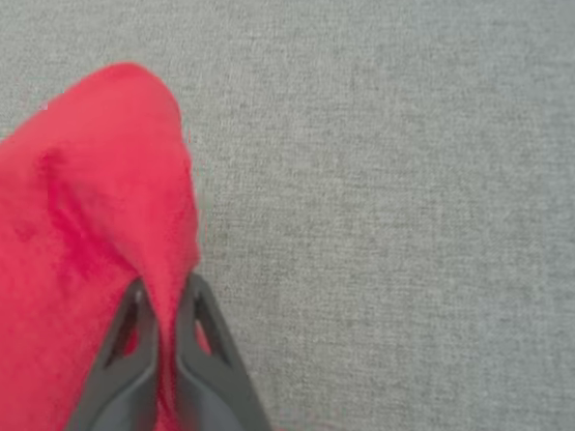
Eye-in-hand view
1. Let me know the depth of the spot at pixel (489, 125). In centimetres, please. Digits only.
21.4
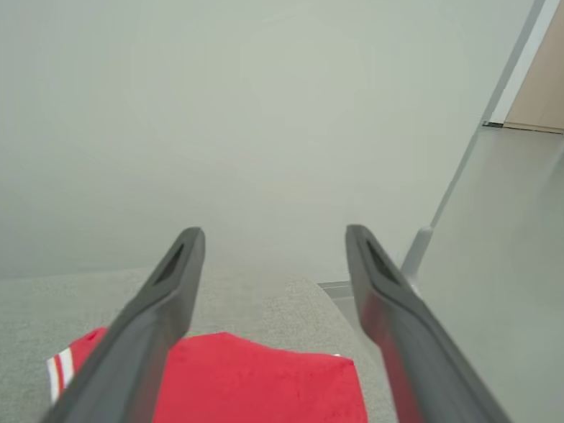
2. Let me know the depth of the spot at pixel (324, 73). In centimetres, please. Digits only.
63.5
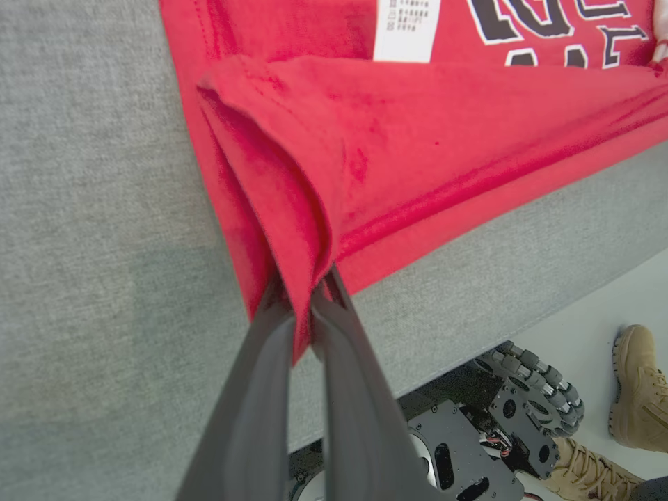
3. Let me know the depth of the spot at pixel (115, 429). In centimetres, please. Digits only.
11.0
